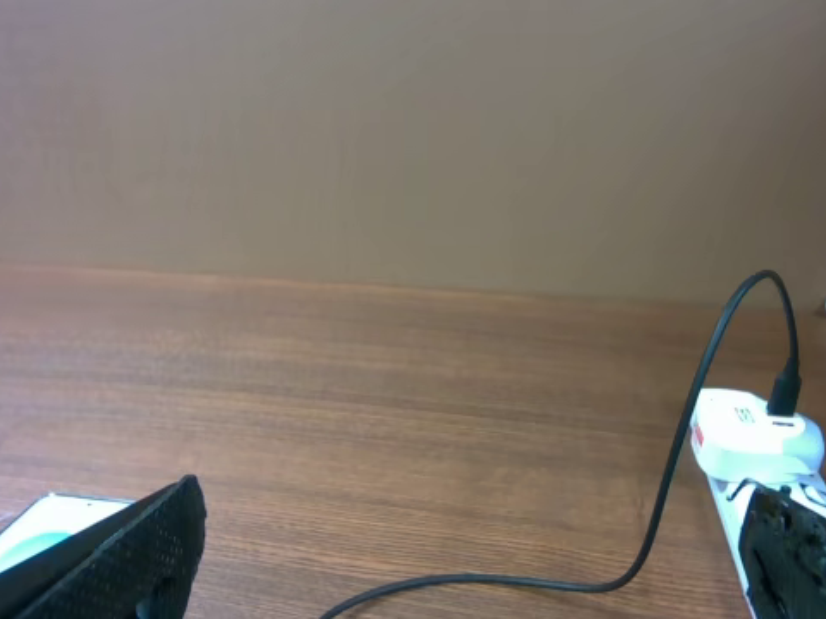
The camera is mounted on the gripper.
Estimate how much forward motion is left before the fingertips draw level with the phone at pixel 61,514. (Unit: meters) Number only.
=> 0.171
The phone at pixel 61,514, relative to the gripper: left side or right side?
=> left
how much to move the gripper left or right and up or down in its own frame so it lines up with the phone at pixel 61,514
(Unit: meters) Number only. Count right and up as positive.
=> (-0.244, -0.174)
